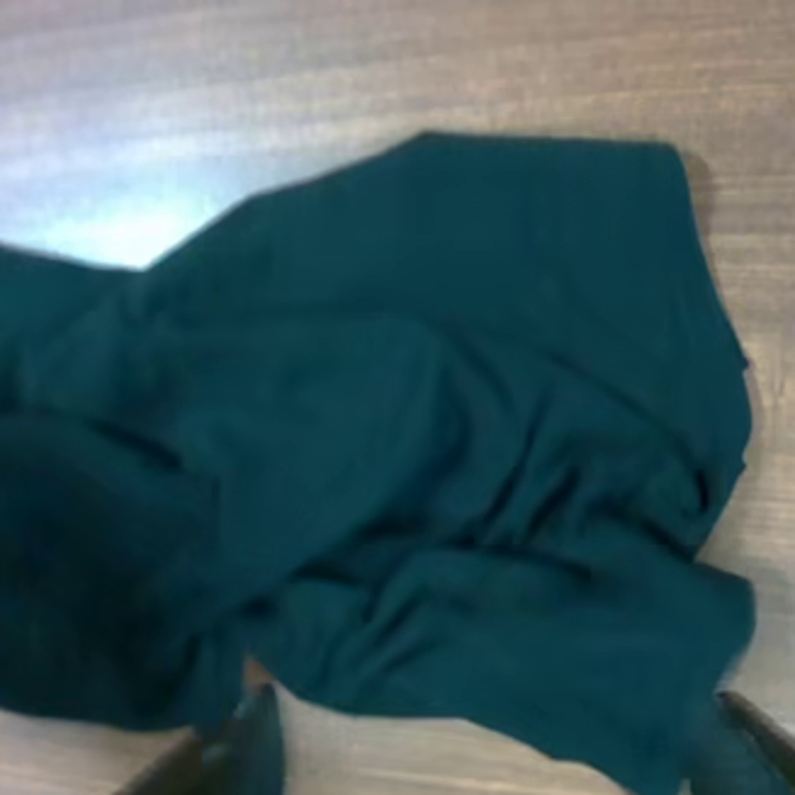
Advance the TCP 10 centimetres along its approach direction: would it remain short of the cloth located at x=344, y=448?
yes
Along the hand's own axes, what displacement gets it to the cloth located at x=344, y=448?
left: 8.4 centimetres, down: 10.2 centimetres, forward: 29.2 centimetres
